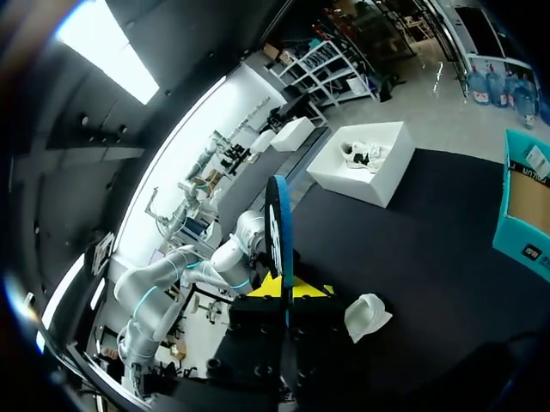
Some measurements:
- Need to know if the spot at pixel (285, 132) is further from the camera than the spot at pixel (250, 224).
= Yes
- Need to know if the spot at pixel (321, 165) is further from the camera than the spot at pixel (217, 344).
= No
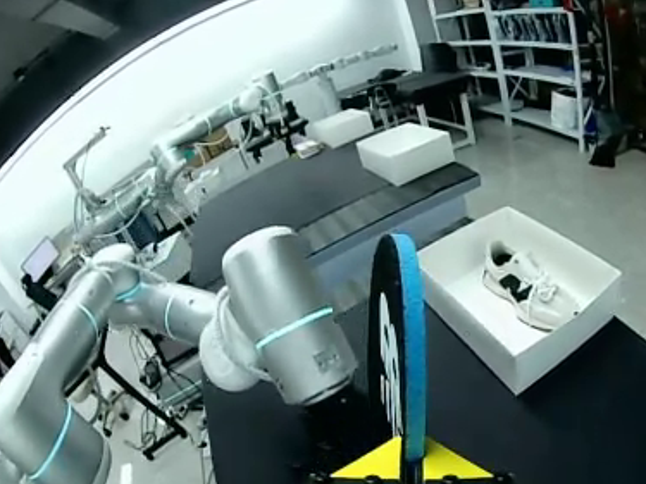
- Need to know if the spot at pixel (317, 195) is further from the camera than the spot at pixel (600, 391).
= Yes
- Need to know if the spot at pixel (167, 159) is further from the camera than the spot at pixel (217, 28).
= No
